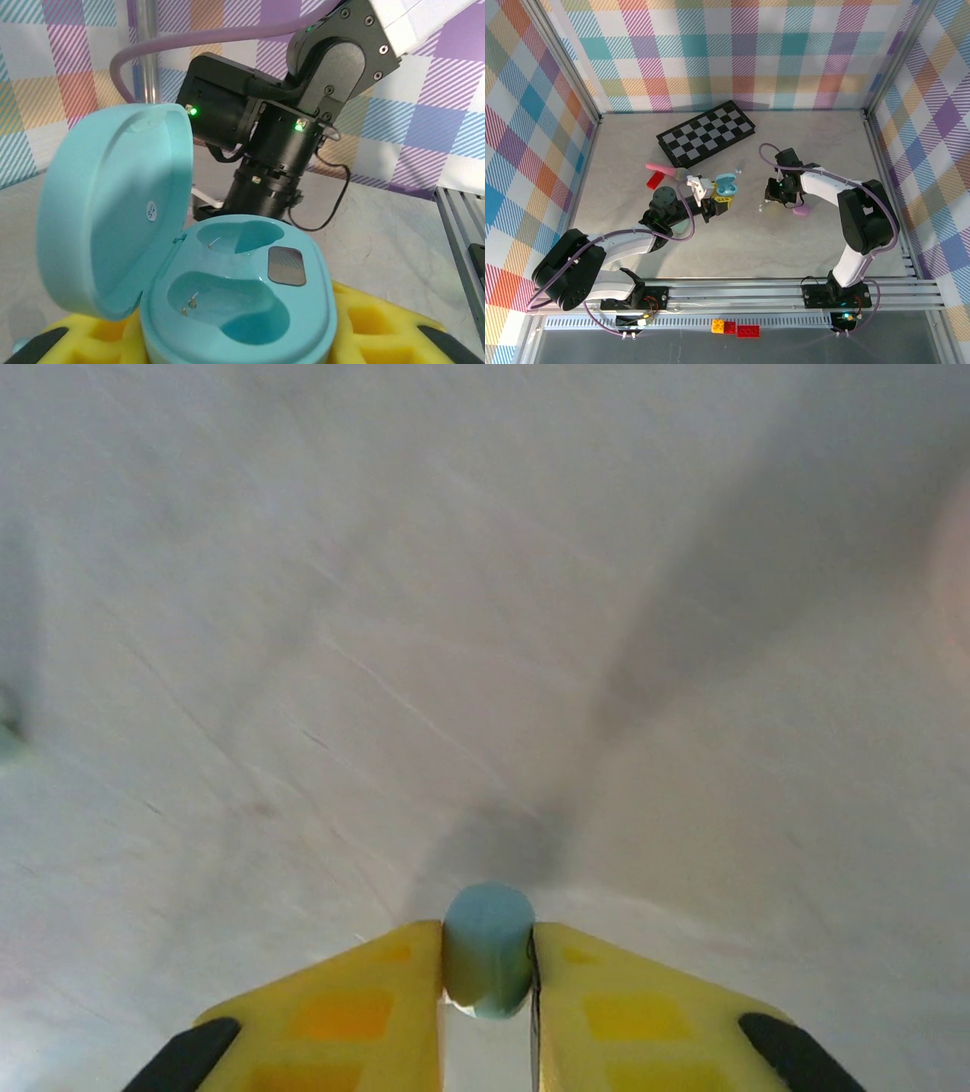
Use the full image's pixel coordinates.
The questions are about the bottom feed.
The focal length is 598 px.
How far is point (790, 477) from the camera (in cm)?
7.9
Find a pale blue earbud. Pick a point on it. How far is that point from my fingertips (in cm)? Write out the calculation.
Where the fingertips would meet: pixel (487, 954), depth: about 9.3 cm
Pale blue earbud: pixel (490, 949), depth: about 9.0 cm
Ahead = object depth - fingertip depth = 9.0 - 9.3 = -0.3 cm
Right of the fingertips: about 0.0 cm
Down from the fingertips: about -0.2 cm
Straight-line distance = sqrt(ahead^2 + right^2 + down^2) = sqrt((-0.3)^2 + 0.0^2 + (-0.2)^2) = 0.4 cm
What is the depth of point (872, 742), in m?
0.084
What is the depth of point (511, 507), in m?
0.094
